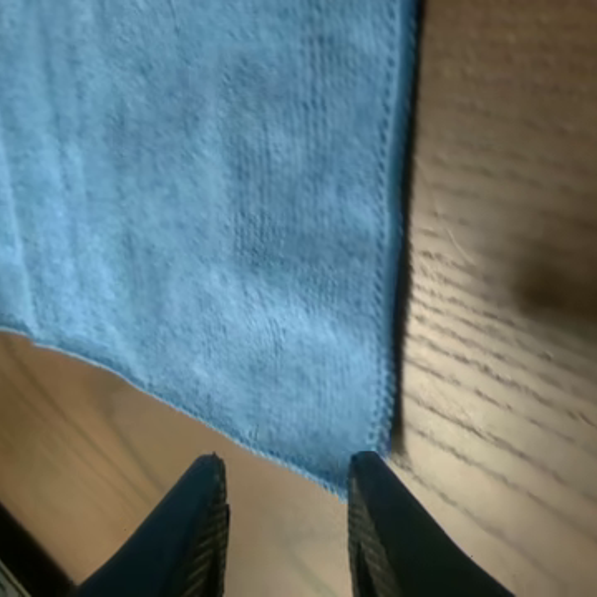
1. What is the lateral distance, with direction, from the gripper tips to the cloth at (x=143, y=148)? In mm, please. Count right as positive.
-41
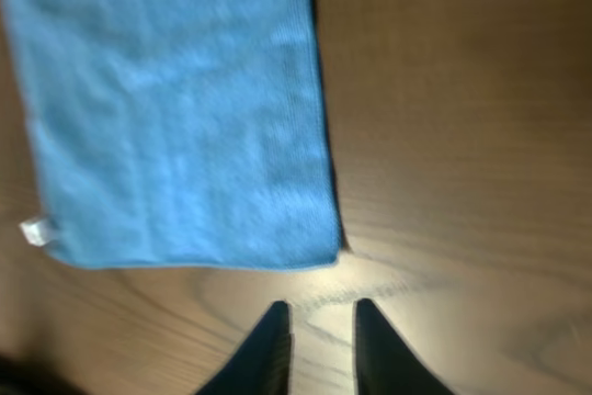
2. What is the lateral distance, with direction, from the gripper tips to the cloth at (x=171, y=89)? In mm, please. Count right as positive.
-110
